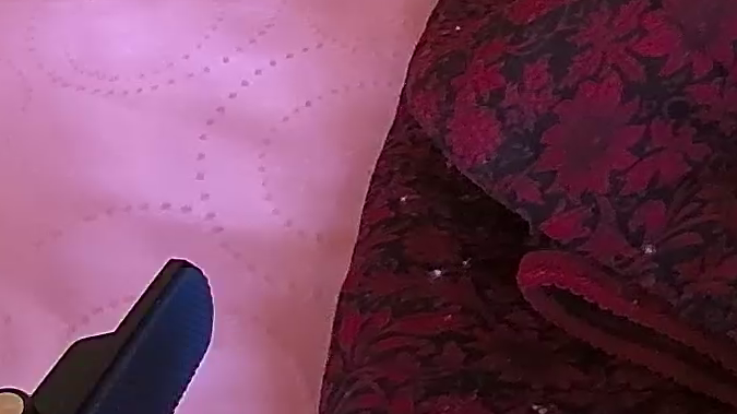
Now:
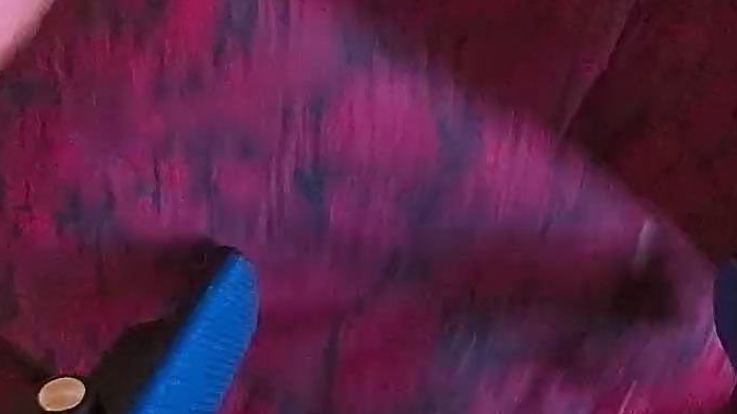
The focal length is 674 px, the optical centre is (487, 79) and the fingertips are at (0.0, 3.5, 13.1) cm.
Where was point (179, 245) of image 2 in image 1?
[717, 128]
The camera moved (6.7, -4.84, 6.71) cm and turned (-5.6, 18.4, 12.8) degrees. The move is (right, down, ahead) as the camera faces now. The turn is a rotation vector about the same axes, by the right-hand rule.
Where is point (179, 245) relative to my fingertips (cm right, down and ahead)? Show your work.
Same point in image 1: (717, 128)
Lens distortion: too large to triangulate
Depth ≈ 12.8 cm
Right of the camera ≈ -6.5 cm
Down from the camera ≈ 3.5 cm
From the fingertips = (right, down, depth) - fingertips = (-6.5, 3.5, 12.8) - (0.0, 3.5, 13.1) = (-6.5, 0.0, -0.3) cm
Would closing now pinch that exact spot? no
